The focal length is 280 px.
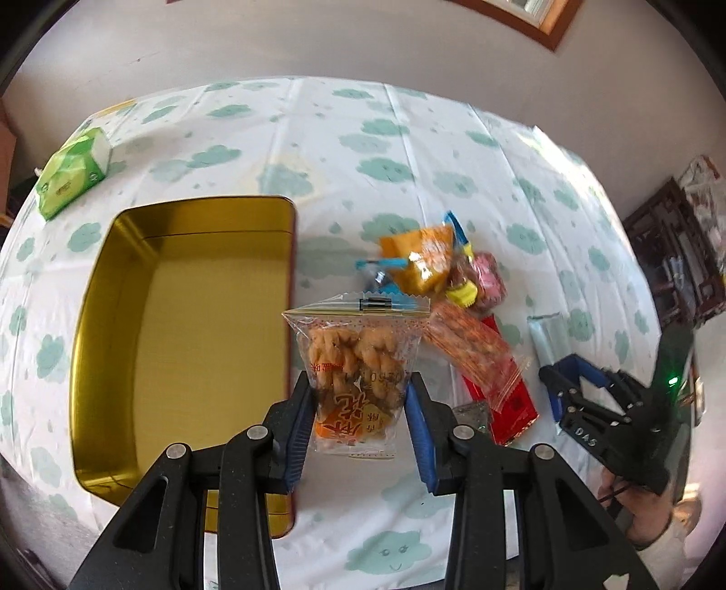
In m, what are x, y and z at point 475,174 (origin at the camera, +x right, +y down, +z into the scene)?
(0.157, -0.183, 0.327)

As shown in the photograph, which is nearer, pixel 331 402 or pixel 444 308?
pixel 331 402

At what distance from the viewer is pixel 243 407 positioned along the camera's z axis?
0.603 ft

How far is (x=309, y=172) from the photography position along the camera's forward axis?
0.28m

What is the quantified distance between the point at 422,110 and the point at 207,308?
44.1cm

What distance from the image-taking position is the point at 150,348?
0.18 m

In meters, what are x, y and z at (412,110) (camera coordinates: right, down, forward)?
(0.084, -0.324, 0.369)

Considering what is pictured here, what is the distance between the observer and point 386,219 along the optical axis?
0.27m

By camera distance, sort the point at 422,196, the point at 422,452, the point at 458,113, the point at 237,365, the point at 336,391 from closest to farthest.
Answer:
1. the point at 422,452
2. the point at 336,391
3. the point at 237,365
4. the point at 422,196
5. the point at 458,113

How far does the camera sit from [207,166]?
26.1 centimetres

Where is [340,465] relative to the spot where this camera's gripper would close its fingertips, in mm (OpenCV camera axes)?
(-15, 80, 50)

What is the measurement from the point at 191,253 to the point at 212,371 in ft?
0.37

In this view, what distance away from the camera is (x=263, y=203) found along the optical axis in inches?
7.82

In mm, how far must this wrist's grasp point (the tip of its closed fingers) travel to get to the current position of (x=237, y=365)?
114

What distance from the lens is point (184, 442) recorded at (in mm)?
163

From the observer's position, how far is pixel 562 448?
0.21 metres

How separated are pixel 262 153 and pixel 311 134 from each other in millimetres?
70

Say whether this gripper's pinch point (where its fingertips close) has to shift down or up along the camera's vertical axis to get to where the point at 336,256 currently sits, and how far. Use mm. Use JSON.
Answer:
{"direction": "up", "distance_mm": 80}

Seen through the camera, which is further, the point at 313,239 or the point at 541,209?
the point at 541,209

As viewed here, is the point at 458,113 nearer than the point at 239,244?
No

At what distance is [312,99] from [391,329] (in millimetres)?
414

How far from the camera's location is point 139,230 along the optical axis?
194 mm

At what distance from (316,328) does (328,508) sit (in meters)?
0.15

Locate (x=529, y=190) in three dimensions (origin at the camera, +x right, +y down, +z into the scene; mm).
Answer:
(259, -181, 344)

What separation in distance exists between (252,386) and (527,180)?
1.515 ft

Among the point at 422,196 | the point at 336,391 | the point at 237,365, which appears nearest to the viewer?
the point at 336,391

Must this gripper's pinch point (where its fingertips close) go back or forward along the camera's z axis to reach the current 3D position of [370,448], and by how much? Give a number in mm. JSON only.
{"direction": "back", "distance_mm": 18}
